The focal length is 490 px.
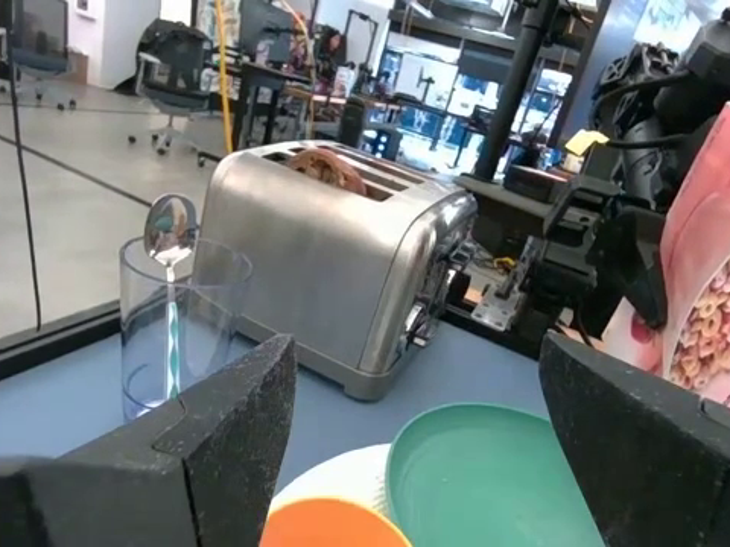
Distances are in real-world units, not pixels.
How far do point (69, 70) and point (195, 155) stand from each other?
1759 millimetres

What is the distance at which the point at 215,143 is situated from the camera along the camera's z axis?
14.508ft

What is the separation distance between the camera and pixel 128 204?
3.04 metres

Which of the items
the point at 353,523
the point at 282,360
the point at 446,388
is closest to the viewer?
the point at 282,360

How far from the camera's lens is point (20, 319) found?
1786 millimetres

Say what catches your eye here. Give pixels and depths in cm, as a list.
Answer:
- spoon [169,230]: 34.1 cm

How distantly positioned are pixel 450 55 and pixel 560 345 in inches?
183.25

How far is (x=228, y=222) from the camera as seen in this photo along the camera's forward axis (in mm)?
494

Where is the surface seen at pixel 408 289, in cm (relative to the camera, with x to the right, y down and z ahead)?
(4.0, 1.5, 45.5)

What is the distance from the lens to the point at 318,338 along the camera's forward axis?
48.5 cm

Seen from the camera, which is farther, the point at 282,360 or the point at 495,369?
the point at 495,369

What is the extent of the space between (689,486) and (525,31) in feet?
3.60

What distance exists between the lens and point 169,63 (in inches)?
153.85

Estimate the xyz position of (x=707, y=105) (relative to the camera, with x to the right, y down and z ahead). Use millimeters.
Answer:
(251, -123, 355)

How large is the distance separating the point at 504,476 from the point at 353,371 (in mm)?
163

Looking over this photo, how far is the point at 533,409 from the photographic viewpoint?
553 millimetres

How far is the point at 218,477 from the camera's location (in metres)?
0.07

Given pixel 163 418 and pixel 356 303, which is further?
pixel 356 303
